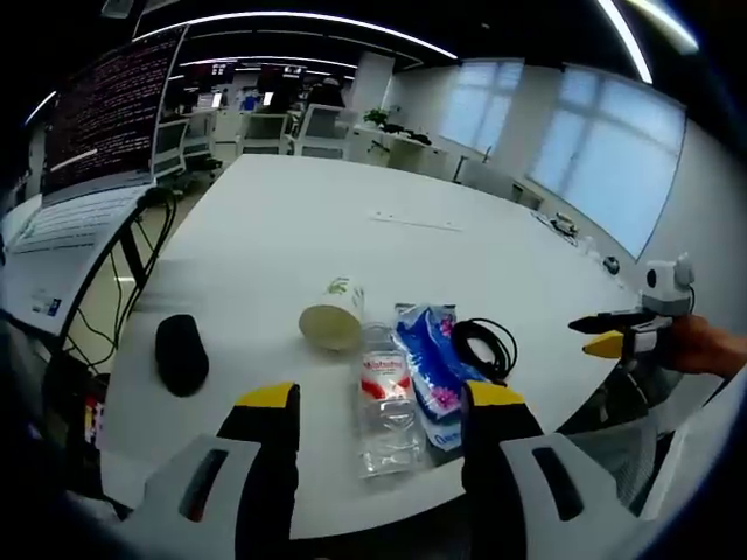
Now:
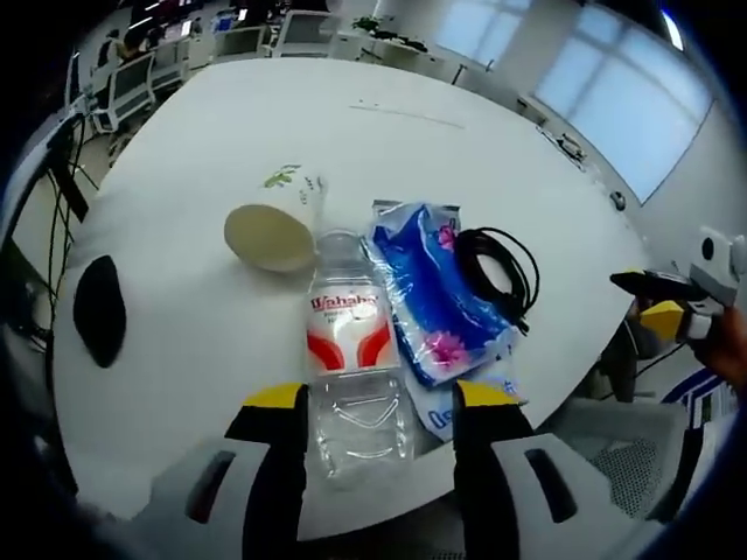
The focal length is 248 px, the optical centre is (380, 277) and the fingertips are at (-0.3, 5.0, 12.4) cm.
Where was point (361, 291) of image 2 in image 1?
[393, 358]
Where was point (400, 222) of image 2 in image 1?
[414, 318]
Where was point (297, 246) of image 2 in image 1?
[349, 333]
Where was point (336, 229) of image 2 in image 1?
[374, 323]
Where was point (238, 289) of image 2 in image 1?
[302, 358]
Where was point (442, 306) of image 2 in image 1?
[442, 371]
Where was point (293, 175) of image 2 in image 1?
[346, 286]
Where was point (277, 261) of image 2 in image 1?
[333, 342]
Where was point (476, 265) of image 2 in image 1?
[467, 346]
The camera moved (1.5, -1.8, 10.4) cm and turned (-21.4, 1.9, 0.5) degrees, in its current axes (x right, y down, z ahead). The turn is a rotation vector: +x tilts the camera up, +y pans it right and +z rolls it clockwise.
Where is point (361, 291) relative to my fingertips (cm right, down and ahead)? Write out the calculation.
In image 1: (393, 358)
Lens distortion: too large to triangulate
Depth by eye ≈ 14.0 cm
Right of the camera = (x - centre x) * depth / focal length = (361 - 380) * 14.0 / 248 = -1.1 cm
Down from the camera = (y - centre y) * depth / focal length = (291 - 277) * 14.0 / 248 = 0.8 cm
Offset = (right, down, depth) - fingertips = (-1.1, 0.8, 14.0) - (-0.3, 5.0, 12.4) = (-0.8, -4.2, 1.6) cm
Is that point where the fingertips would close? no
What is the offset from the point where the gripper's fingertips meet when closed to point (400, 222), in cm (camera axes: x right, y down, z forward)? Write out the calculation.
In image 1: (414, 318)
Lens distortion: small
Without the rotation = (414, 318) rotated by (21.4, -1.9, -0.5) degrees = (406, 224)
Parallax in x = 406 - 400 = 6 px, too small to triangulate
Depth by eye ≈ 20.4 cm
Right of the camera ≈ 1.7 cm
Down from the camera ≈ -4.7 cm
Offset = (right, down, depth) - fingertips = (1.7, -4.7, 20.4) - (-0.3, 5.0, 12.4) = (2.0, -9.7, 8.0) cm
Is that point where the fingertips would close? no
